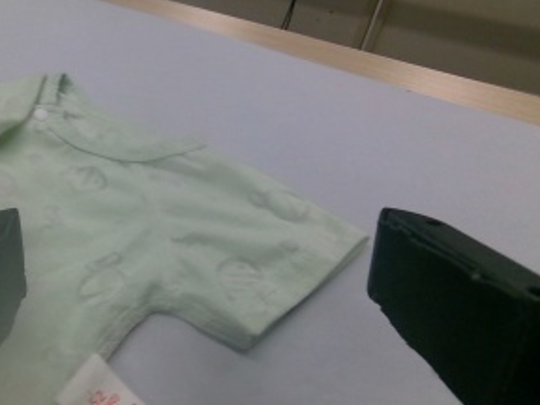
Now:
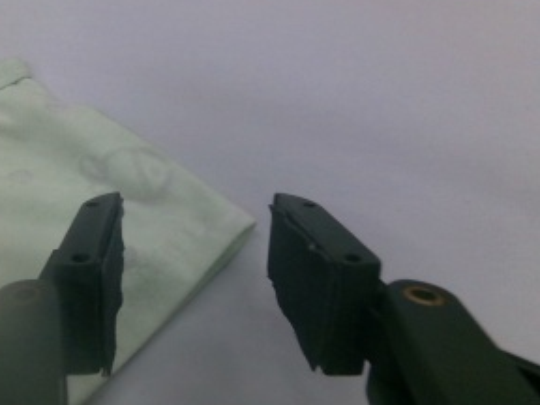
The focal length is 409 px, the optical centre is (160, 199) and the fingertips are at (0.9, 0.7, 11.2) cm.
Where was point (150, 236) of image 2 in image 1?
[302, 237]
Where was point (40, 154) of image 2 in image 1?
[221, 189]
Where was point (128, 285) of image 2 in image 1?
[295, 261]
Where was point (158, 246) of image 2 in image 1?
[309, 243]
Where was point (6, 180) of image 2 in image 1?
[204, 200]
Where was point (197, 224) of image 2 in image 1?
[332, 234]
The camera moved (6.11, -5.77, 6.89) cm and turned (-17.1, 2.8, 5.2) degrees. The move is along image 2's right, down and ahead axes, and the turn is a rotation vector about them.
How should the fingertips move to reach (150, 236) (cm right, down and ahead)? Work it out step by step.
In image 1: (302, 237)
Lens distortion: small
Without the rotation = (302, 237) rotated by (17.1, -2.8, -5.2) degrees = (280, 102)
Parallax in y = 102 - 236 = -134 px
Pixels from centre = 102 - 199 = -97 px
Depth = (focal length * move down - pixels from centre * move ahead) / parallax = (409 * (-5.77) - (-97) * 6.89) / (-134) = (-2359.93 - (-668.33)) / (-134) = -1691.6 / (-134) = 12.6 cm
Right of the camera = (x - centre x) * depth / focal length = (150 - 160) * 12.6 / 409 = -0.3 cm
Down from the camera = (y - centre y) * depth / focal length = (236 - 199) * 12.6 / 409 = 1.1 cm
From the fingertips = (right, down, depth) - fingertips = (-0.3, 1.1, 12.6) - (0.9, 0.7, 11.2) = (-1.2, 0.4, 1.4) cm
Is that point where the fingertips would close? maybe
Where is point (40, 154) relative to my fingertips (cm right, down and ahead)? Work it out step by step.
In image 1: (221, 189)
Lens distortion: small
Without the rotation = (221, 189) rotated by (17.1, -2.8, -5.2) degrees = (196, 58)
Parallax in x = 196 - 40 = 156 px
Pixels from centre = 196 - 160 = 36 px
Depth = (focal length * move right - pixels from centre * move ahead) / parallax = (409 * 6.11 - 36 * 6.89) / 156 = (2498.99 - 248.04) / 156 = 2250.95 / 156 = 14.4 cm
Right of the camera = (x - centre x) * depth / focal length = (40 - 160) * 14.4 / 409 = -4.2 cm
Down from the camera = (y - centre y) * depth / focal length = (154 - 199) * 14.4 / 409 = -1.6 cm
From the fingertips = (right, down, depth) - fingertips = (-4.2, -1.6, 14.4) - (0.9, 0.7, 11.2) = (-5.1, -2.3, 3.2) cm
Is that point where the fingertips would close? no
